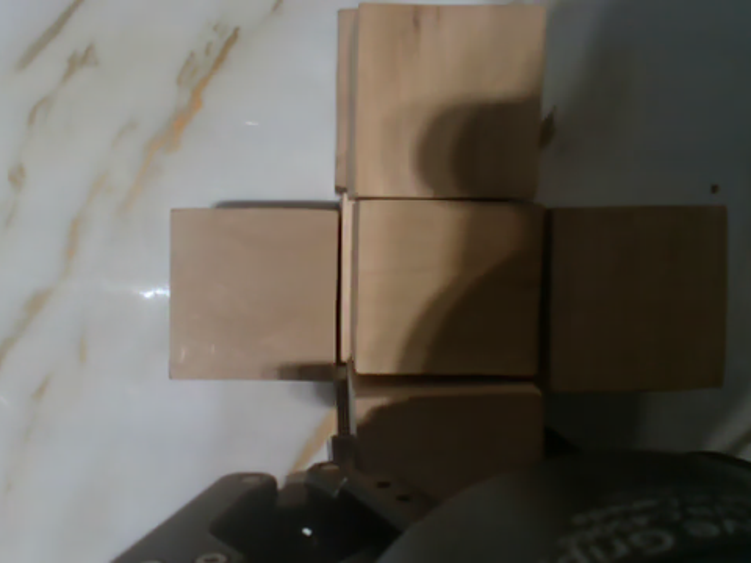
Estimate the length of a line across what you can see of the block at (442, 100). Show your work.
True size ≈ 4.9 cm
Edges: (355, 100), (541, 102)
Size in pixels = √((541 - 355)² + (102 - 100)²) = 186 px
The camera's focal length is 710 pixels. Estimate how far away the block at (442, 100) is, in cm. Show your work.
Depth = focal length × true size / size in pixels = 710 × 4.9 / 186 = 18.7 cm
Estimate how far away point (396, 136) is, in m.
0.19
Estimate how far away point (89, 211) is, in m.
0.30
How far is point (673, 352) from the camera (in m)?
0.20
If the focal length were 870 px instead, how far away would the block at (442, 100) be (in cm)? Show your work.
Depth = focal length × true size / size in pixels = 870 × 4.9 / 186 = 22.9 cm
